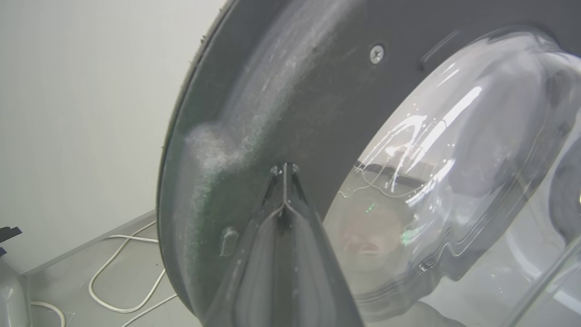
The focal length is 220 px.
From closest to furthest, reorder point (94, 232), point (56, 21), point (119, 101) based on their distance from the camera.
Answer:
point (56, 21) < point (119, 101) < point (94, 232)

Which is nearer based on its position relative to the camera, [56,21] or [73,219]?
[56,21]

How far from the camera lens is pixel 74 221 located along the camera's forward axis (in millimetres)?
634

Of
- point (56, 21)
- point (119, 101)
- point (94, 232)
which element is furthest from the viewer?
point (94, 232)

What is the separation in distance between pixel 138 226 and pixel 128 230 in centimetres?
3.1

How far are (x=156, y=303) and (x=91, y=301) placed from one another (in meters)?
0.181

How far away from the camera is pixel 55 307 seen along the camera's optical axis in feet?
1.769

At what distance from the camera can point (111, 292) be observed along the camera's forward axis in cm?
59.1

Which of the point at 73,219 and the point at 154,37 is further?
the point at 73,219

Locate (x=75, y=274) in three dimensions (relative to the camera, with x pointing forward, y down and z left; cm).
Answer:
(63.0, 34.8, 63.7)

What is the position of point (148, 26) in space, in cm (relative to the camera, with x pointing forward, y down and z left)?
(52.1, -31.8, 33.6)

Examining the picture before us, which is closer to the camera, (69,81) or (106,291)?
(69,81)

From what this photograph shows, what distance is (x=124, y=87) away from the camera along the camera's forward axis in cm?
55.3

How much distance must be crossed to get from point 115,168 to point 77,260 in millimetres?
336

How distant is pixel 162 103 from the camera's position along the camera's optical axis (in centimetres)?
62.3

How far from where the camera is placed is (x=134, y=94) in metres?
0.572

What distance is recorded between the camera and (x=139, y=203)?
0.719 meters

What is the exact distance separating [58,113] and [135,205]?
0.340m

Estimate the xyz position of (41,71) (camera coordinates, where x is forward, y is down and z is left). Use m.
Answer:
(0.460, -0.192, 0.547)

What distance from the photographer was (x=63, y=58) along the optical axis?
46.7cm

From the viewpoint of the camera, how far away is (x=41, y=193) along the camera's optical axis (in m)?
0.555

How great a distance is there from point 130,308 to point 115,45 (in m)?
0.661

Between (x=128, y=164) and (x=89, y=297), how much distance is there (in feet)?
1.233
